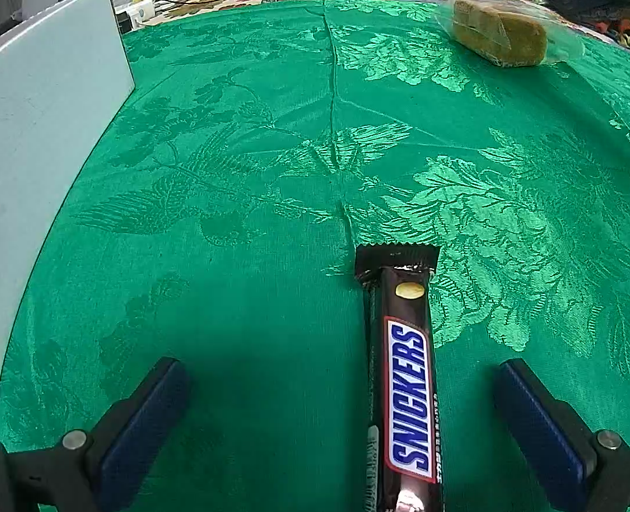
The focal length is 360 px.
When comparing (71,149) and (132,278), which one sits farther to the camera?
(71,149)

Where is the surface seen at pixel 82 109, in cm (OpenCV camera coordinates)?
(-15.7, -9.6, 18.9)

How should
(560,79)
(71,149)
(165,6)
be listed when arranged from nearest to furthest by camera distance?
(71,149), (560,79), (165,6)

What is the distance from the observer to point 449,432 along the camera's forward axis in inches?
3.88

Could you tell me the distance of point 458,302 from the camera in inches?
4.98

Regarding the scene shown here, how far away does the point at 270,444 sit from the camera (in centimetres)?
10.1

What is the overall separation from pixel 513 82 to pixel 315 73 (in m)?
0.160

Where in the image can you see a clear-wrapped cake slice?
(501, 34)

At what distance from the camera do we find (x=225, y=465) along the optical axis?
9.7 centimetres

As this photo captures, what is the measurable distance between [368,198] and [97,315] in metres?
0.131

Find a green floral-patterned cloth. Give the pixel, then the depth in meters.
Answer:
[247,209], 0.161 meters

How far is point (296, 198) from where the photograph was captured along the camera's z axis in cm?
16.3

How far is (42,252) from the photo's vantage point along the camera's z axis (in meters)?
0.155

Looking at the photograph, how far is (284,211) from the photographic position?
159 mm

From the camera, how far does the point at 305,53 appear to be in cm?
26.5

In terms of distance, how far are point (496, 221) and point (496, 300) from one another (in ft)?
0.141

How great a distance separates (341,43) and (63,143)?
23.6cm

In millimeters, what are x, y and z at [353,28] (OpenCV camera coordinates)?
(34, -223, 301)

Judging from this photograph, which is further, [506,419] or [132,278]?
[132,278]
